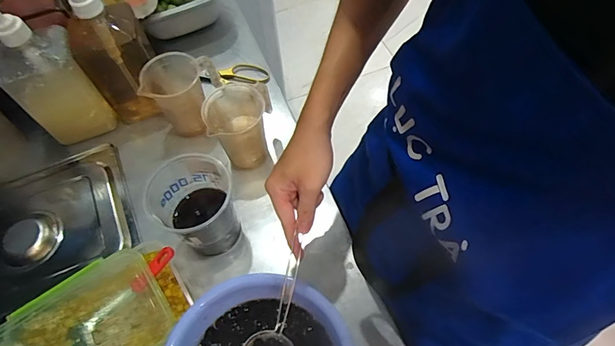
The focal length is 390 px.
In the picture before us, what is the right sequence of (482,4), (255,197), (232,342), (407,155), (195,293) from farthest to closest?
(255,197), (195,293), (232,342), (407,155), (482,4)

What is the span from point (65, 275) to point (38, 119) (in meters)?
0.260

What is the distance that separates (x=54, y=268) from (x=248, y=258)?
0.964 feet

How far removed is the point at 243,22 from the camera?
837mm

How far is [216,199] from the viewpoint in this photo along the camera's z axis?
2.051 feet

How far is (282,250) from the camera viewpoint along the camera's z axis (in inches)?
25.43

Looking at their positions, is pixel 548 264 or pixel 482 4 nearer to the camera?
pixel 482 4

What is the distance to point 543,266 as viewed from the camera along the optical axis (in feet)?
0.881

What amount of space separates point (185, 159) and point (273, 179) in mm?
166

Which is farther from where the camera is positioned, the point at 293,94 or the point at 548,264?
the point at 293,94

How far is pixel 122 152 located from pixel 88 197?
9.7 centimetres

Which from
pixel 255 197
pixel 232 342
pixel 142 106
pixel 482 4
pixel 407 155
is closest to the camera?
pixel 482 4

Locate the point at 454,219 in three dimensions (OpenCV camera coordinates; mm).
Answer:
(119, 37, 314)

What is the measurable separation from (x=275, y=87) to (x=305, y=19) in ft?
3.948

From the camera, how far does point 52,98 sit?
62.6cm

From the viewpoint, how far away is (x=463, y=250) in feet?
0.989

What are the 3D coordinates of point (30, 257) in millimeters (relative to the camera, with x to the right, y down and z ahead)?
(-422, 129, 594)

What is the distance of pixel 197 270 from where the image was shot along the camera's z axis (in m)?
0.583

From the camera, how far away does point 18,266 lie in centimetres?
58.9

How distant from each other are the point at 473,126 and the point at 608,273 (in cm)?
12.2

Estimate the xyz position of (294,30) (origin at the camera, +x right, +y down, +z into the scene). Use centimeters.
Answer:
(-5.9, -67.1, 183.5)

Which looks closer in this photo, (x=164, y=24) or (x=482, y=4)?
(x=482, y=4)

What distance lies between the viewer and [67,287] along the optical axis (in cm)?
49.8
